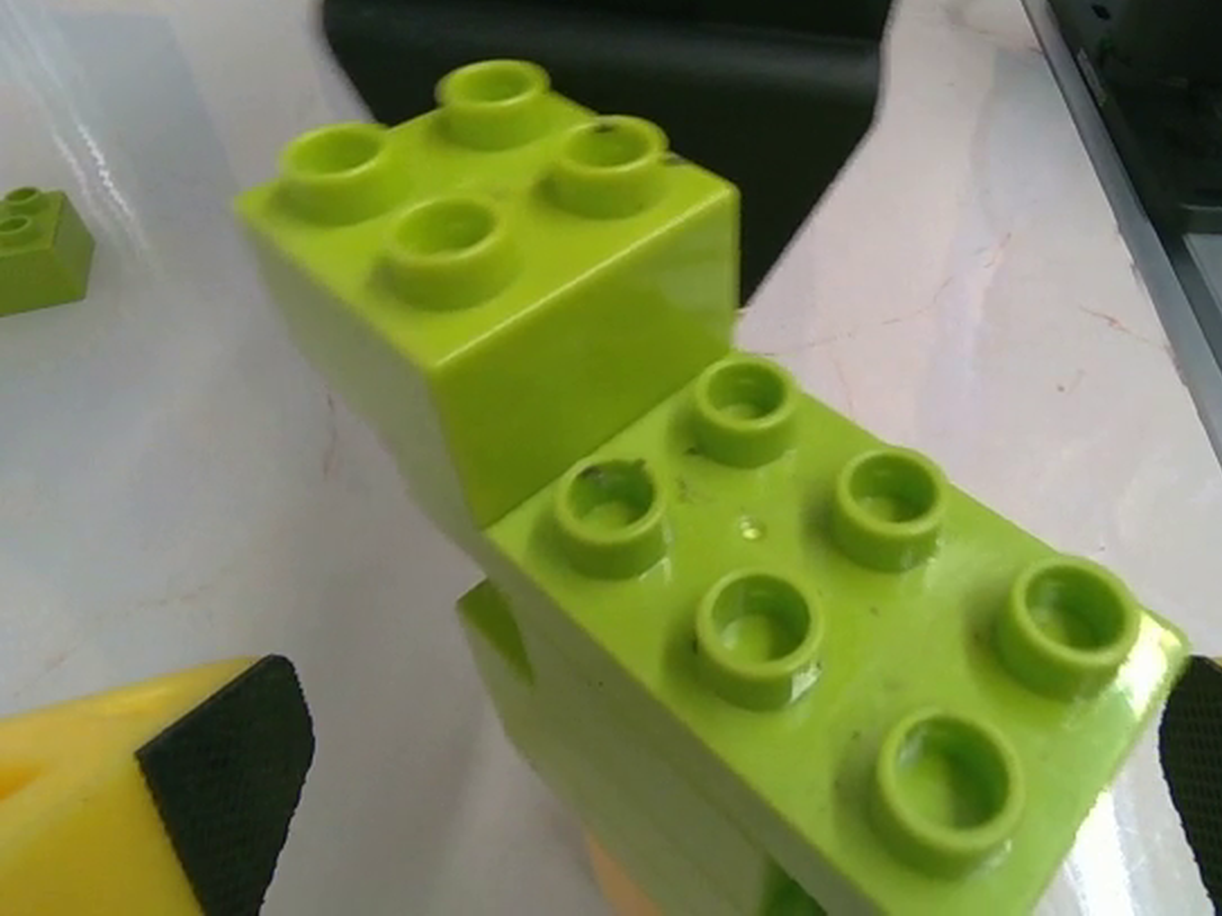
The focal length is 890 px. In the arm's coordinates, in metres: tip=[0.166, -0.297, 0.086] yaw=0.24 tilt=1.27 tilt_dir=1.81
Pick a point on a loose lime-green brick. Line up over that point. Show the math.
Loose lime-green brick: pixel (34, 248)
Where the gripper would land: (736, 704)
Error right in the picture ≈ -0.194 m
Error up in the picture ≈ 0.158 m
Picture right, in the arm's axes = (cos(yaw), sin(yaw)) = (cos(0.24), sin(0.24)) = (0.971, 0.238)
Picture up, in the arm's axes = (-sin(yaw), cos(yaw)) = (-0.238, 0.971)
Move = error right * picture right + error up * picture up = -0.194 * (0.971, 0.238) + 0.158 * (-0.238, 0.971) = (-0.226, 0.107) m
New position = tip + move = (0.166, -0.297) + (-0.226, 0.107) = (-0.060, -0.190) m
Distance to move = sqrt((-0.226)^2 + 0.107^2) = 0.250 m
Lined up to begin with (within 0.02 m)? 0.250 >= 0.02, so no
